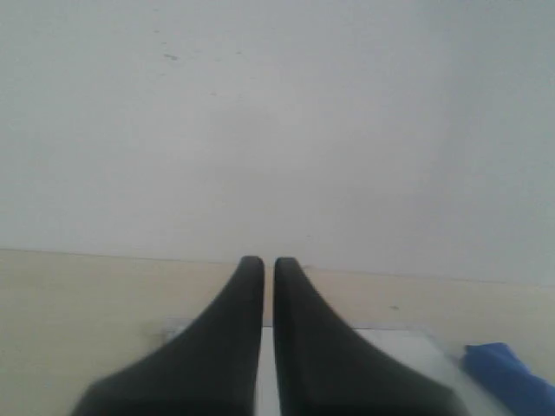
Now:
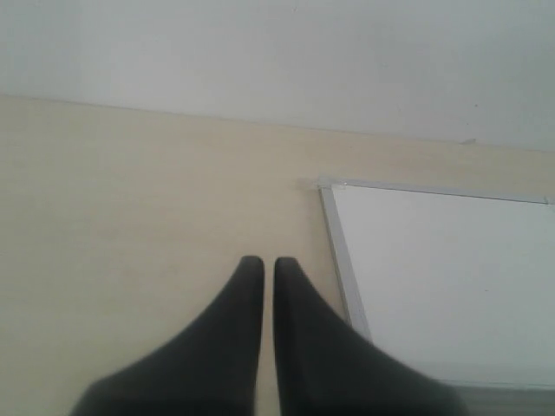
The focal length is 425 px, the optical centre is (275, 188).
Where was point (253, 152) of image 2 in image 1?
[101, 295]
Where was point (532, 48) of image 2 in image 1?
[352, 194]
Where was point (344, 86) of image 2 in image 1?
[198, 223]
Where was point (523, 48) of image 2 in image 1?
[345, 194]
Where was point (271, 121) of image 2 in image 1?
[124, 257]
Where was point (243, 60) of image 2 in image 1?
[94, 199]
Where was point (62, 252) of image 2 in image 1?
out of view
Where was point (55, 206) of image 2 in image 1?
out of view
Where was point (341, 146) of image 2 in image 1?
[195, 280]
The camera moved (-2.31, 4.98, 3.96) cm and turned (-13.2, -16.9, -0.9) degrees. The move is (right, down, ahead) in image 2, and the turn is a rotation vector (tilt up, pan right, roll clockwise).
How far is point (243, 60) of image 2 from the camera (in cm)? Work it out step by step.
In image 1: (94, 199)
Lens distortion: small
Corrected for the turn = (94, 199) rotated by (13.2, 16.9, 0.9) degrees = (228, 100)
Parallax in y = 100 - 60 = 40 px
Pixels from centre = 100 - 188 = -88 px
Depth = (focal length * move down - pixels from centre * move ahead) / parallax = (425 * 4.98 - (-88) * 3.96) / 40 = (2116.5 - (-348.48)) / 40 = 2464.98 / 40 = 61.6 cm
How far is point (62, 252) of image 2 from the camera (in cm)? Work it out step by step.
In image 1: out of view, so can't triangulate
Estimated depth ~ 39.9 cm
